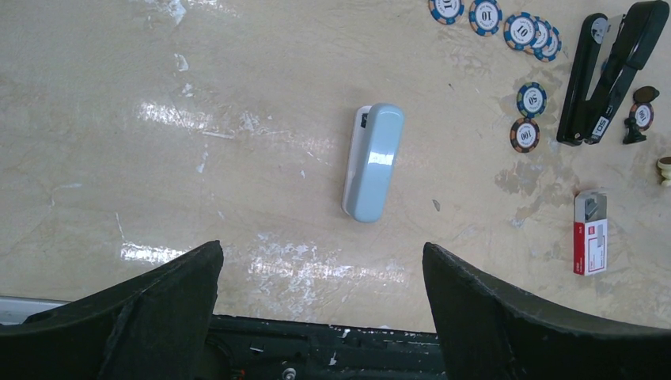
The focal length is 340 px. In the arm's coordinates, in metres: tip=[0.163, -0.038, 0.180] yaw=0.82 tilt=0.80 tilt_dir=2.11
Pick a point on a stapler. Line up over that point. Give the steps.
Stapler: pixel (618, 39)
Spot straight below the gripper: (279, 203)
Offset right in the image ≈ 0.349 m
Offset up in the image ≈ 0.170 m
Image right, in the arm's axes = (cos(yaw), sin(yaw)) = (cos(0.82), sin(0.82)) = (0.682, 0.731)
Image up, in the arm's axes = (-sin(yaw), cos(yaw)) = (-0.731, 0.682)
Move = offset right × image right + offset up × image up = 0.349 × (0.682, 0.731) + 0.170 × (-0.731, 0.682) = (0.114, 0.371) m
New position = tip + move = (0.163, -0.038) + (0.114, 0.371) = (0.277, 0.333) m
Distance to move = √(0.114² + 0.371²) = 0.388 m
Lined up before moving (within 0.02 m)? 0.388 ≥ 0.02, so no
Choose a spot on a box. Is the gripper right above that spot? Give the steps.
Box: pixel (590, 226)
Spot straight below the gripper: (279, 203)
Offset right in the image ≈ 0.372 m
Offset up in the image ≈ -0.037 m
Image right, in the arm's axes = (cos(yaw), sin(yaw)) = (cos(0.82), sin(0.82)) = (0.682, 0.731)
Image up, in the arm's axes = (-sin(yaw), cos(yaw)) = (-0.731, 0.682)
Move = offset right × image right + offset up × image up = 0.372 × (0.682, 0.731) + (-0.037) × (-0.731, 0.682) = (0.281, 0.247) m
New position = tip + move = (0.163, -0.038) + (0.281, 0.247) = (0.444, 0.209) m
Distance to move = √(0.281² + 0.247²) = 0.374 m
Lined up (within 0.02 m)? 0.374 ≥ 0.02, so no
